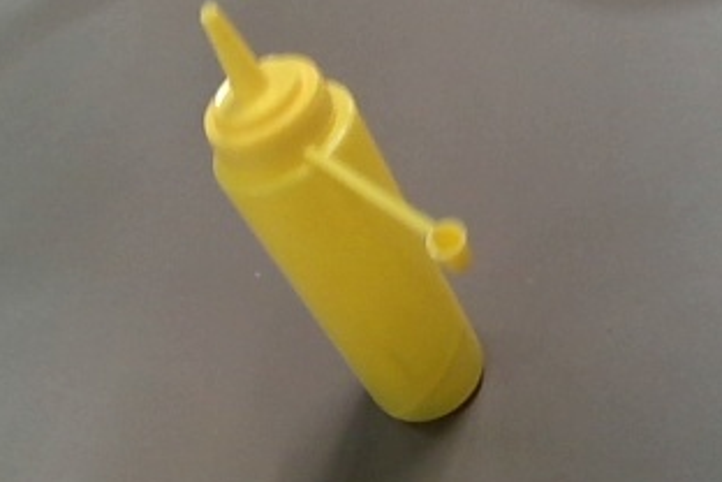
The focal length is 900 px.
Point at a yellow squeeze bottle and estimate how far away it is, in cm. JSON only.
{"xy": [299, 165], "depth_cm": 25.6}
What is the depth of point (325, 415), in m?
0.365
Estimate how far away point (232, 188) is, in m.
0.267
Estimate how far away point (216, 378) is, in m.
0.404
